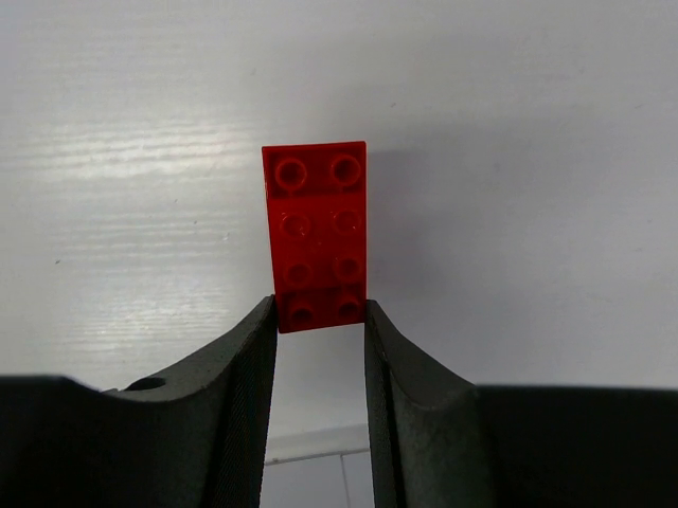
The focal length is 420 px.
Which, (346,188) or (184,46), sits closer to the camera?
(346,188)

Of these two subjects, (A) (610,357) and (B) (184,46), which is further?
(A) (610,357)

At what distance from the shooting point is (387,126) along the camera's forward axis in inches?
7.14

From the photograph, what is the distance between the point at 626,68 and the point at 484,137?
0.071 m

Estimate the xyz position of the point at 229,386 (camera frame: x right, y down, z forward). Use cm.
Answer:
(-2.1, 2.5, 7.9)

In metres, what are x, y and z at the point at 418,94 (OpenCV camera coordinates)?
(0.036, -0.071, 0.180)

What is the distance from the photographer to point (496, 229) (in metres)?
0.196

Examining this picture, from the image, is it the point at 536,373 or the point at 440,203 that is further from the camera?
the point at 536,373

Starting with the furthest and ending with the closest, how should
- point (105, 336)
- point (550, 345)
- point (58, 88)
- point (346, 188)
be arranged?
point (550, 345) → point (105, 336) → point (58, 88) → point (346, 188)

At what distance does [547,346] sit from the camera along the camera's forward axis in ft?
0.696

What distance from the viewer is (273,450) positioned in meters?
0.211

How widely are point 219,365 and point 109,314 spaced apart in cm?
13.2

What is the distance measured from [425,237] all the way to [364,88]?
0.235 feet

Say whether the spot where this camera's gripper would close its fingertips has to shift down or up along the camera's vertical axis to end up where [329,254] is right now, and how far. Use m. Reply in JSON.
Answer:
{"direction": "up", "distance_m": 0.018}

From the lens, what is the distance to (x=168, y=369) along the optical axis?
83 millimetres

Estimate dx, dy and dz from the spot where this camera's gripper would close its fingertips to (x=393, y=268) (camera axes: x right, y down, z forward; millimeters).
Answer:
(32, -12, 46)

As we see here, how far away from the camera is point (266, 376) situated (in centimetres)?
11.9

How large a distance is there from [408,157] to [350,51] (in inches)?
2.01

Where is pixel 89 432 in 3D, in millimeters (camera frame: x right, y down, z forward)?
(-25, 18, 41)

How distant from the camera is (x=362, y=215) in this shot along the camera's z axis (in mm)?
132

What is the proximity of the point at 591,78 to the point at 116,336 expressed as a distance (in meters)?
0.247

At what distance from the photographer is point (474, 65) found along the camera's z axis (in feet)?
0.587

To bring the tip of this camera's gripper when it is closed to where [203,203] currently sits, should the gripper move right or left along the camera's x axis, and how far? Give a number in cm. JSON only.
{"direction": "left", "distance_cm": 5.3}

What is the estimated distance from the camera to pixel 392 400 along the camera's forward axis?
73mm

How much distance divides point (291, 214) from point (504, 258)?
12.0 cm

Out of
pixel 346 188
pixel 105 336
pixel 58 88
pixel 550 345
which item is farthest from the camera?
pixel 550 345

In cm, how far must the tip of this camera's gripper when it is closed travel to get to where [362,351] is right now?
6.4
